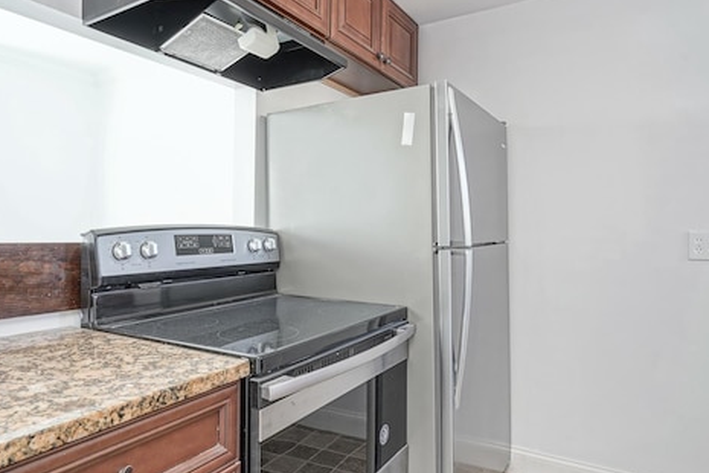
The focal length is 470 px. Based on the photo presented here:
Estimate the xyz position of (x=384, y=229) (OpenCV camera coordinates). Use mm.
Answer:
(109, -27, 1704)

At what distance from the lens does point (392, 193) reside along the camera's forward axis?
5.53ft

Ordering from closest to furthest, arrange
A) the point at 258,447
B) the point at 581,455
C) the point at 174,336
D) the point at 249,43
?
the point at 258,447 < the point at 174,336 < the point at 249,43 < the point at 581,455

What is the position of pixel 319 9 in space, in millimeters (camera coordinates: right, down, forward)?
(-129, -833, 1709)

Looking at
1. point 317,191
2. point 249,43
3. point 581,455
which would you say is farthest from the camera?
point 581,455

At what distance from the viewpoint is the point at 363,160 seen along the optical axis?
5.69 feet

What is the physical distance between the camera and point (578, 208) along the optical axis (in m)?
2.22

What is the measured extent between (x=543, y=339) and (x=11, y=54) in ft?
7.81

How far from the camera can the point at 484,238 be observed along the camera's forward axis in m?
1.95

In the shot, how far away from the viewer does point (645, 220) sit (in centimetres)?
209

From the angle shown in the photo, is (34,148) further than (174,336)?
Yes

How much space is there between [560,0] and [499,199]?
3.30 ft

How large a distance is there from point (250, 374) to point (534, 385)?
5.75 ft

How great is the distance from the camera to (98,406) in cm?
73

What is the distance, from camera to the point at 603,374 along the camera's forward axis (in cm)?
218

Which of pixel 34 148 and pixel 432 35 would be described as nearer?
pixel 34 148

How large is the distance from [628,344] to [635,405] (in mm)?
263

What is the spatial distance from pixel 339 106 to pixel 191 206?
0.78 metres

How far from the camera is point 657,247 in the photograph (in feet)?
6.79

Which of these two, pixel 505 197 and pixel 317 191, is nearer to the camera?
pixel 317 191

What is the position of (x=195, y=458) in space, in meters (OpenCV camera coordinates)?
(-0.30, 0.42, 0.91)

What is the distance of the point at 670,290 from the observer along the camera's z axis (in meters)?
2.05

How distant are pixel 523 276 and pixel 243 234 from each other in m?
1.38
